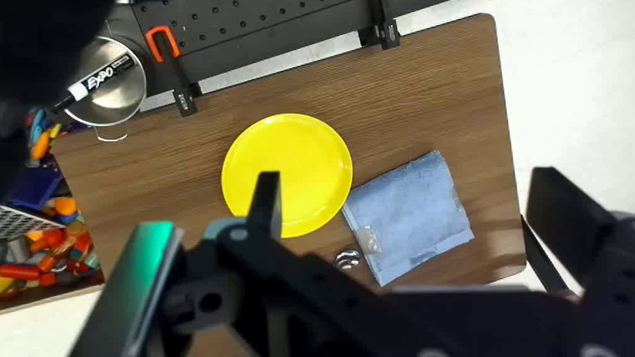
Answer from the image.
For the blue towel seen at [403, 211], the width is 17 cm.
